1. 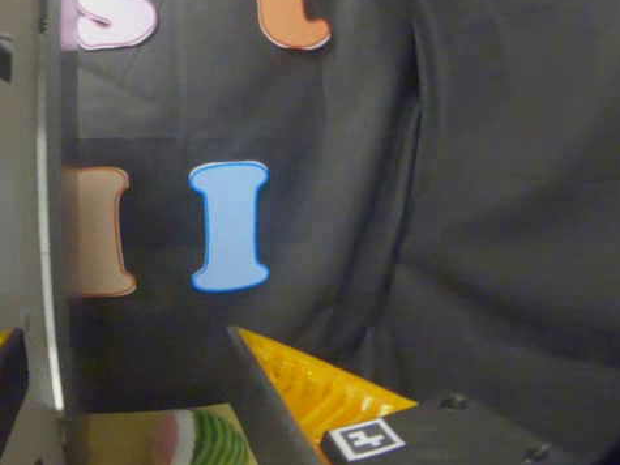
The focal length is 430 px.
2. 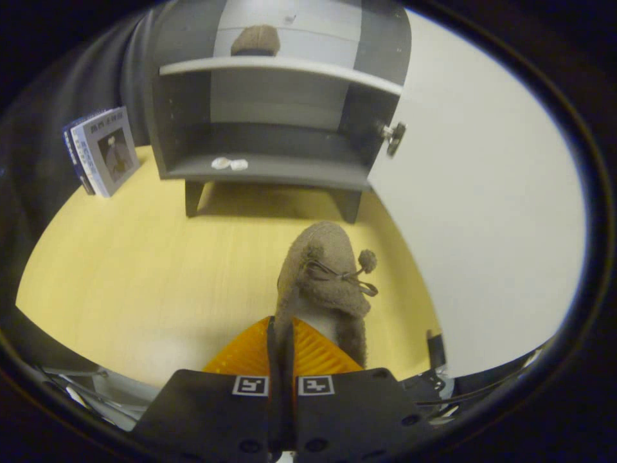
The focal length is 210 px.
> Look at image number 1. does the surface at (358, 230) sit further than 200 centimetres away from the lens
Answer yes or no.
no
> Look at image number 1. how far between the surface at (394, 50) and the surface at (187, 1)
~41.3 centimetres
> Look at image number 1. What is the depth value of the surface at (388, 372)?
88.1 centimetres, roughly.
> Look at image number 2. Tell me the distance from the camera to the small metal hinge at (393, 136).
Roughly 26.2 centimetres.
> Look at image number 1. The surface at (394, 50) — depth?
The depth is 75.9 centimetres.
